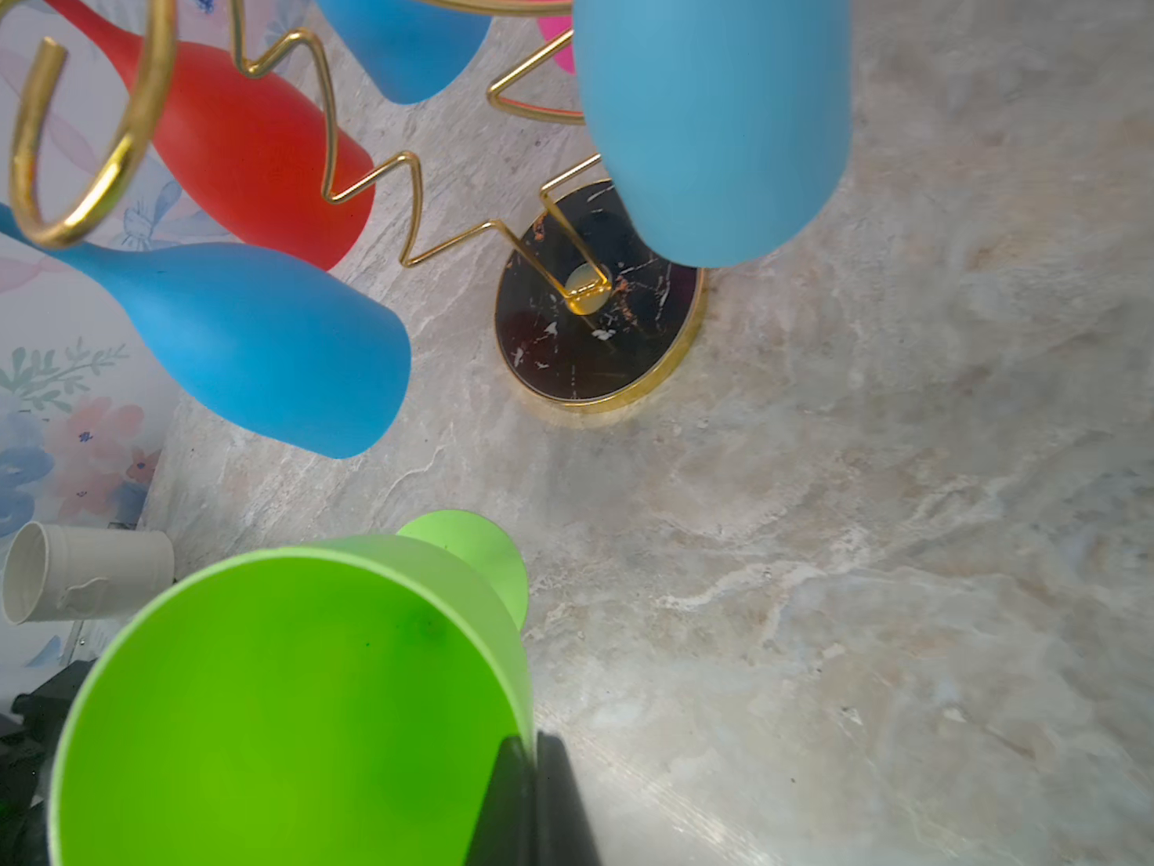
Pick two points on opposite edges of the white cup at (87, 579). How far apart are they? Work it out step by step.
Actual span ≈ 8.5 cm
Endpoints: (84, 528), (91, 618)
Span in the image = √((91 − 84)² + (618 − 528)²) = 90 px
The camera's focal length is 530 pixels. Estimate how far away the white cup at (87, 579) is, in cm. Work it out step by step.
Depth = focal length × actual span ÷ span in the image = 530 × 8.5 ÷ 90 = 50.1 cm
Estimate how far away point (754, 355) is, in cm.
32.4
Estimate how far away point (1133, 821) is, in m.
0.220
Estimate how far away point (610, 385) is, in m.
0.346
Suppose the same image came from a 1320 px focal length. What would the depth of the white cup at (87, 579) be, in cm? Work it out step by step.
Depth = focal length × actual span ÷ span in the image = 1320 × 8.5 ÷ 90 = 124.7 cm
